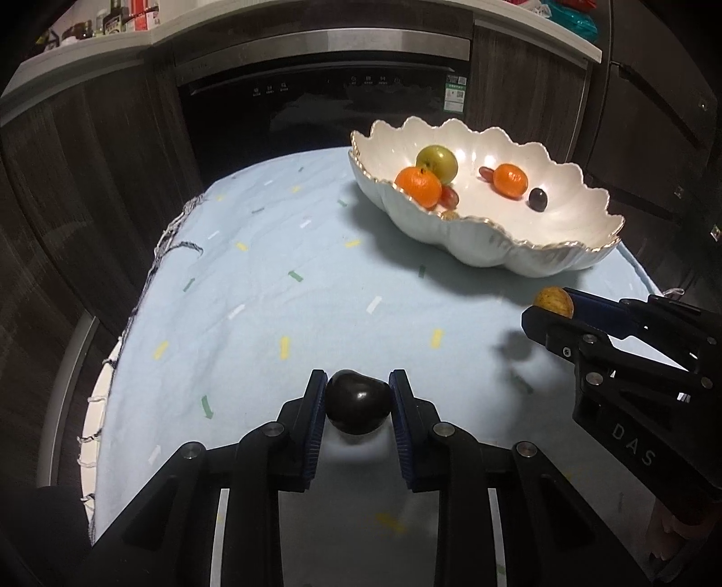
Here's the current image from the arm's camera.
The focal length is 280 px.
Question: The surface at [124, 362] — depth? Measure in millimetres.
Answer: 148mm.

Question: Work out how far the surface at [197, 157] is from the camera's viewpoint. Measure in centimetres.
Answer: 48.3cm.

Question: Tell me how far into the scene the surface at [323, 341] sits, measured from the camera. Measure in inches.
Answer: 6.7in.

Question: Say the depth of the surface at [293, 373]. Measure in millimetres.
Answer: 157mm.

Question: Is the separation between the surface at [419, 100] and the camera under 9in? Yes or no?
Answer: No.

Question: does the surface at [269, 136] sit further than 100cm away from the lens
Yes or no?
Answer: No.

